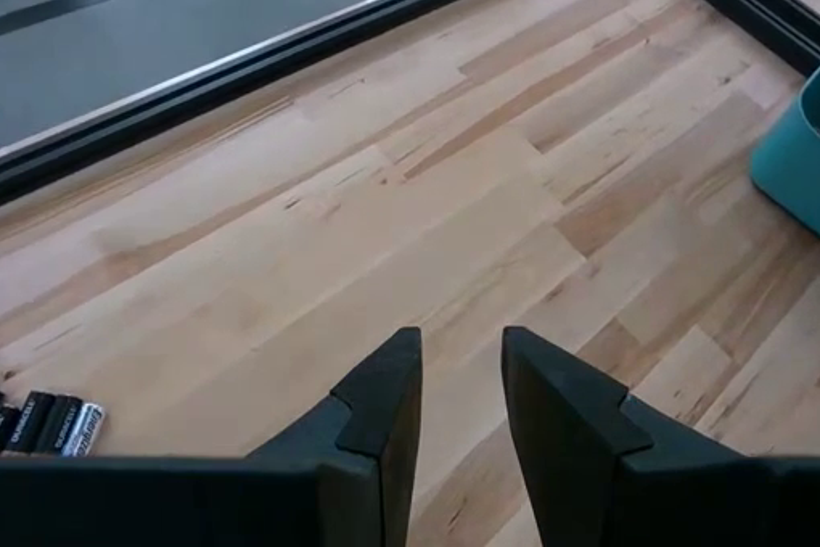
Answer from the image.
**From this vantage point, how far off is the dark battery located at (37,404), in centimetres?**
roughly 28.2 cm

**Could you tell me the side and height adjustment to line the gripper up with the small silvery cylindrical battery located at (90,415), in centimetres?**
19.4 cm left, then 12.3 cm down

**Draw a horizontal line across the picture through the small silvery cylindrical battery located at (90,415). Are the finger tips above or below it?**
above

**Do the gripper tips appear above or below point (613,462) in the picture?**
above

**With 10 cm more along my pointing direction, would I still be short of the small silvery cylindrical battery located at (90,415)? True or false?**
true

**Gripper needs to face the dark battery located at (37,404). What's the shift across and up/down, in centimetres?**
22.0 cm left, then 11.4 cm down

